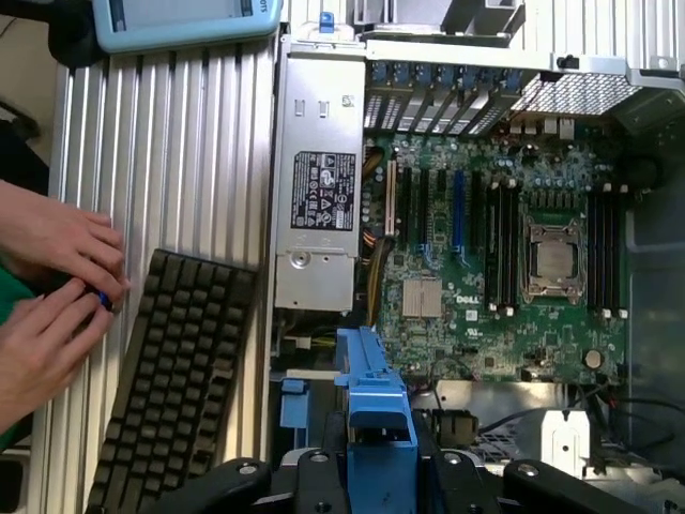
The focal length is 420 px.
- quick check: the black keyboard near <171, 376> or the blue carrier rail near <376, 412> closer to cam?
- The blue carrier rail
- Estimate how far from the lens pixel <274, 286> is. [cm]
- 34.6 cm
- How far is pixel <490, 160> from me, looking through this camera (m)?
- 0.508 m
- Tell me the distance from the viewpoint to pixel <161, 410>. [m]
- 0.472 m
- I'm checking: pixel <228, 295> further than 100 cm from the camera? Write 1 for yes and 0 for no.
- 0
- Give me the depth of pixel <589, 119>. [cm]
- 48.3 cm
